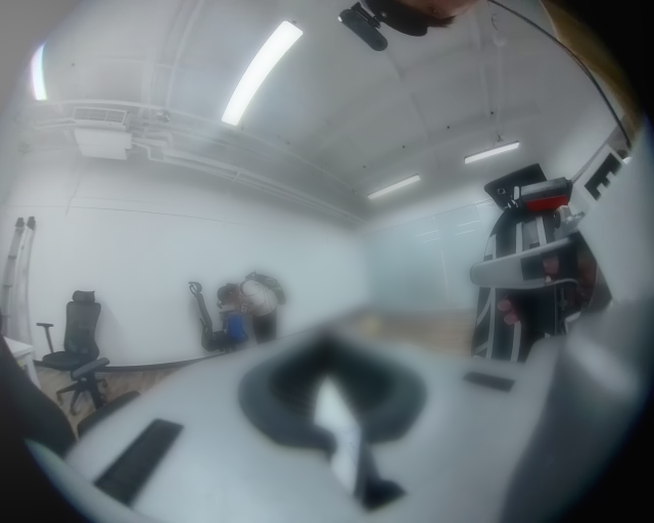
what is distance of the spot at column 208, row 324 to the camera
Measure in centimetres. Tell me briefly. It's about 156cm away.
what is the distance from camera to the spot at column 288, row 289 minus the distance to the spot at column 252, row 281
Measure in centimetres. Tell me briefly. Estimated 105cm.
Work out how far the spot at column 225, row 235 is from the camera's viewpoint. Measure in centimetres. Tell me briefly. Depth: 229cm.
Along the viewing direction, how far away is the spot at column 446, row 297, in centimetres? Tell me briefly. About 334cm from the camera.
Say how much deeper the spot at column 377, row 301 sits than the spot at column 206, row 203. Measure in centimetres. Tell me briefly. That's about 267cm.
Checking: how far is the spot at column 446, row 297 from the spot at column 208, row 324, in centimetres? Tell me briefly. 491cm or so.
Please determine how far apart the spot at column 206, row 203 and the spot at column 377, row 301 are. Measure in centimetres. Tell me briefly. Approximately 507cm.
